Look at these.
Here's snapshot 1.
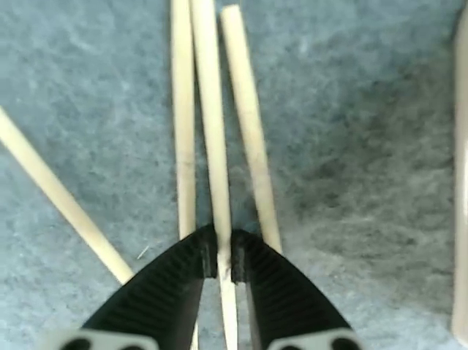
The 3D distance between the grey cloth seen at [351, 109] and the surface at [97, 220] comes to 0.092 metres.
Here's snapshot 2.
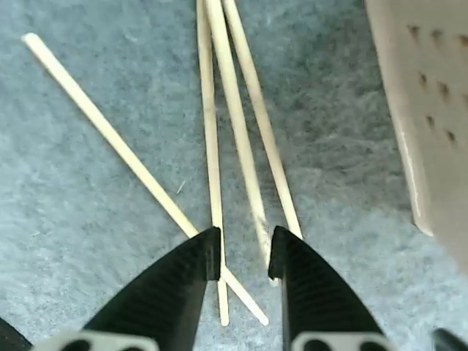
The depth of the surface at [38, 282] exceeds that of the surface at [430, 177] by 0.068 metres.
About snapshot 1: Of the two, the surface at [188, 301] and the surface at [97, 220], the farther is the surface at [97, 220].
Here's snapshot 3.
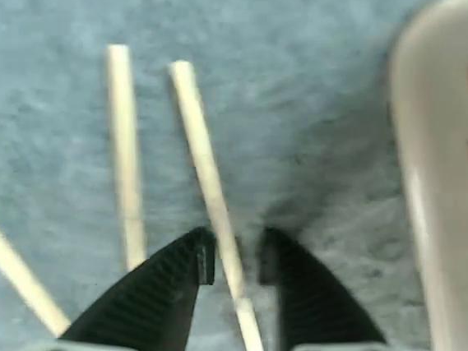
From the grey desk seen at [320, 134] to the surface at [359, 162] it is 0.014 metres.
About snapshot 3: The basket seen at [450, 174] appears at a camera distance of 0.100 metres.
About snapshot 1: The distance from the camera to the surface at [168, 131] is 0.099 metres.
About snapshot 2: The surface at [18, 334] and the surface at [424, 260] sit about 0.275 metres from each other.
